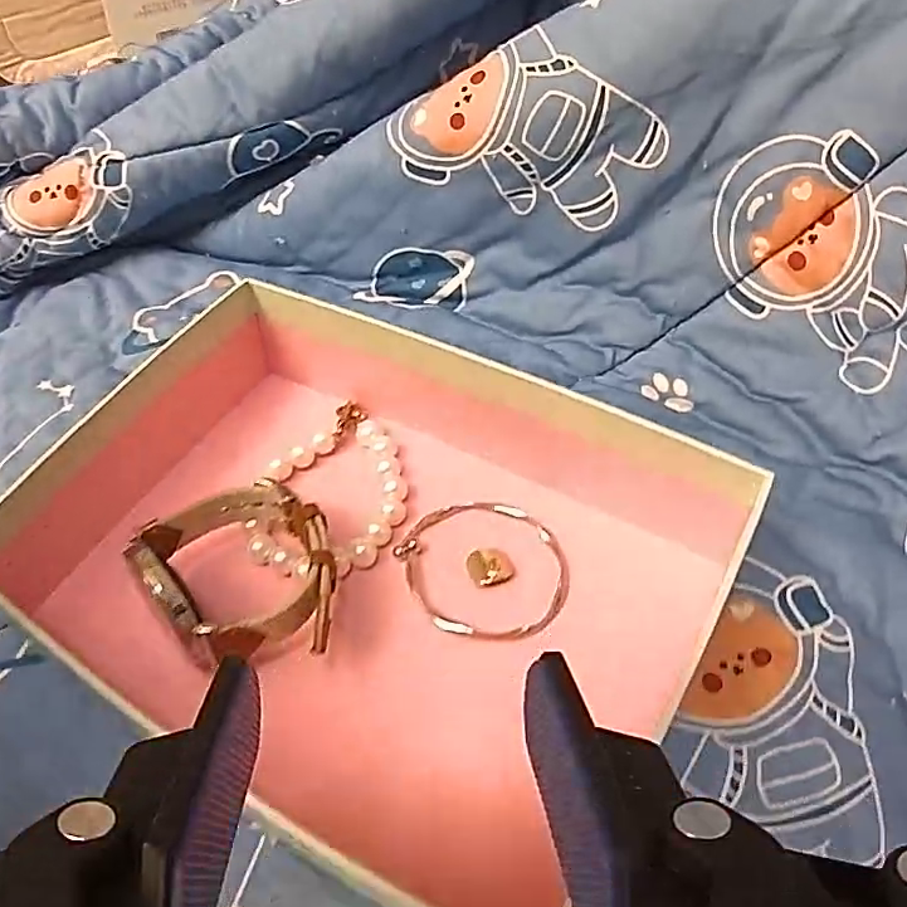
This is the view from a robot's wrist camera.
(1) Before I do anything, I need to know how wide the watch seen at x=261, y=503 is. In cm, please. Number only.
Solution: 5.4
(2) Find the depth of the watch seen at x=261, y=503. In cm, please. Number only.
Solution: 25.2
